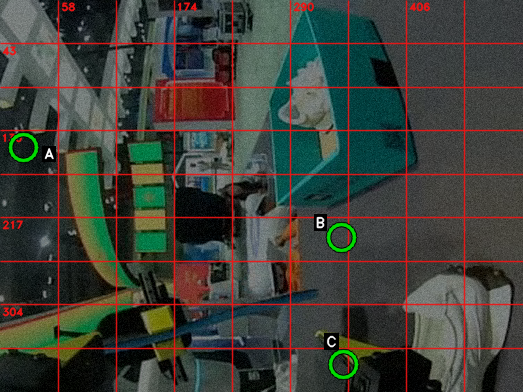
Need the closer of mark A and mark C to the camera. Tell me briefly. Mark C is the nearer one.
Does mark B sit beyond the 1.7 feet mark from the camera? yes
